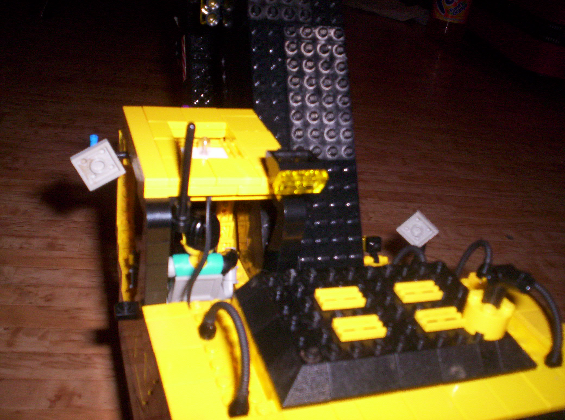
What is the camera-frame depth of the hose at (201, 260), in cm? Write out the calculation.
Edge pixels: (211, 202), (188, 306)
True size across the line of sight ~ 3.7 cm
Apparent size = sqrt((211 - 188)**2 + (306 - 202)**2) = 107 px
Focal length ~ 600 px
Distance = focal length * true size / apparent size = 600 * 3.7 / 107 = 20.7 cm
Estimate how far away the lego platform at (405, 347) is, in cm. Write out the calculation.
Edge pixels: (268, 373), (511, 337)
True size across the line of sight ~ 8.8 cm
Apparent size = sqrt((511 - 268)**2 + (373 - 337)**2) = 246 px
Distance = focal length * true size / apparent size = 600 * 8.8 / 246 = 21.5 cm
